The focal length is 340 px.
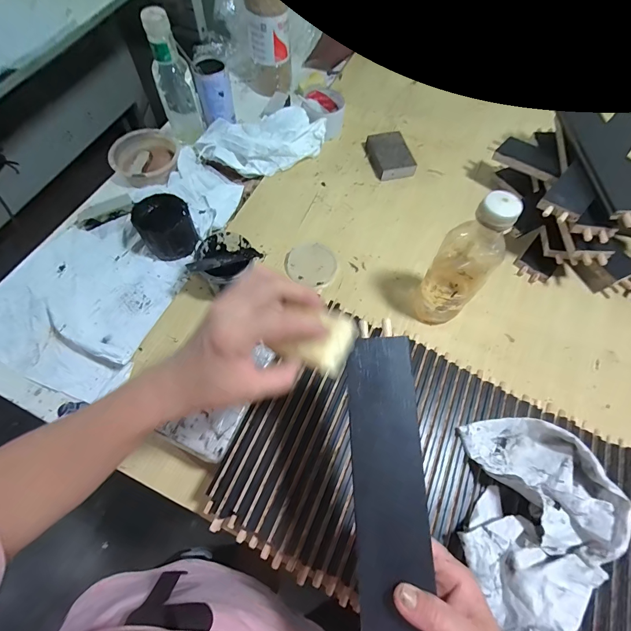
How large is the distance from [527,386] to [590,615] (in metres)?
0.257

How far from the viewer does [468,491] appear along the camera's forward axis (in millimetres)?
377

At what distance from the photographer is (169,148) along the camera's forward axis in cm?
71.8

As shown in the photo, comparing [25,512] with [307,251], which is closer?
[25,512]

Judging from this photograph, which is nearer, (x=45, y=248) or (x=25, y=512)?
(x=25, y=512)

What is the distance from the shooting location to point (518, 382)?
496 mm

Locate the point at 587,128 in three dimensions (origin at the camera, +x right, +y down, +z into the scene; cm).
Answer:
(43.4, -29.7, 57.7)

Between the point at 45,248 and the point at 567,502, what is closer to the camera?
the point at 567,502

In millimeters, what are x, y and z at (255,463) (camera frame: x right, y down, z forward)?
(-69, 170, 378)

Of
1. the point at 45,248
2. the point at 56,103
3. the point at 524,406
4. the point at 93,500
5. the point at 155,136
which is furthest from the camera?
the point at 56,103

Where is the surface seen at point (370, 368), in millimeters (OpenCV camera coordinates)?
(45, 45, 285)

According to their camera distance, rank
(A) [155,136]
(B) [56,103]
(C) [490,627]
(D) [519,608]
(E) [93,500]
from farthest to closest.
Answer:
(B) [56,103]
(E) [93,500]
(A) [155,136]
(D) [519,608]
(C) [490,627]

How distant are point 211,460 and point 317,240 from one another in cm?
39.3

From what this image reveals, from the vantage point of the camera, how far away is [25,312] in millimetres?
524

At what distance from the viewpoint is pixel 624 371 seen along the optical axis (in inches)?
20.35

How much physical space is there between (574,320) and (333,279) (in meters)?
0.385

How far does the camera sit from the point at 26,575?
933 millimetres

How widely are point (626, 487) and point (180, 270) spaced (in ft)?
2.187

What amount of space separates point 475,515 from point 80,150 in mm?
1887

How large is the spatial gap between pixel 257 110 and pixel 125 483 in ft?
3.957

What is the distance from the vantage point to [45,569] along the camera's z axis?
0.962 metres

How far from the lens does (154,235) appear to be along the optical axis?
54.2 centimetres

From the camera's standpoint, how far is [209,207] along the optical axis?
2.098 ft
